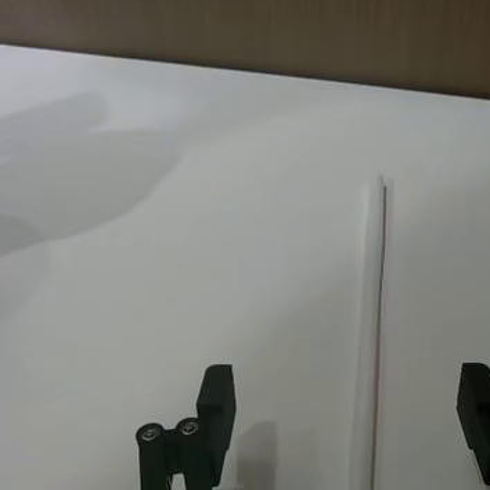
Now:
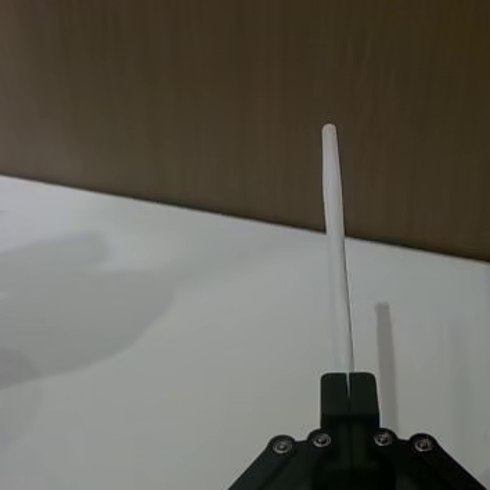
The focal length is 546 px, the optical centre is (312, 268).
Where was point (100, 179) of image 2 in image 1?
[93, 37]
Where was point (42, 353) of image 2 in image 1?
[44, 219]
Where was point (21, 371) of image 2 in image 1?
[23, 237]
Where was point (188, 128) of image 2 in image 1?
out of view
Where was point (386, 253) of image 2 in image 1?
[415, 102]
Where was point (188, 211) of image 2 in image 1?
[193, 67]
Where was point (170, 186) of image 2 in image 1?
[171, 39]
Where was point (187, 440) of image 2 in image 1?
[204, 299]
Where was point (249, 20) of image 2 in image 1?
out of view
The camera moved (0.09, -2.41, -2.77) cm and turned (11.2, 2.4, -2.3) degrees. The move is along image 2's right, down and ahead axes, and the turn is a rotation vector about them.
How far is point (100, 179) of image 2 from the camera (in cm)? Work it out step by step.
Match in image 1: (93, 37)
Lens distortion: small
Corrected for the turn = (93, 37) rotated by (-11.2, -2.4, 2.3) degrees = (87, 143)
Disparity in y = 143 - 179 = -36 px
Pixels from centre = 143 - 268 = -125 px
Depth = (focal length * move down - pixels from centre * move ahead) / disparity = (546 * (-2.41) - (-125) * (-2.77)) / (-36) = (-1315.86 - 346.25) / (-36) = -1662.11 / (-36) = 46.2 cm
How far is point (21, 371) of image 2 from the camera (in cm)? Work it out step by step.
Match in image 1: (23, 237)
Lens distortion: small
Corrected for the turn = (23, 237) rotated by (-11.2, -2.4, 2.3) degrees = (-10, 332)
Disparity in y = 332 - 371 = -39 px
Pixels from centre = 332 - 268 = 64 px
Depth = (focal length * move down - pixels from centre * move ahead) / disparity = (546 * (-2.41) - 64 * (-2.77)) / (-39) = (-1315.86 - (-177.28)) / (-39) = -1138.58 / (-39) = 29.2 cm
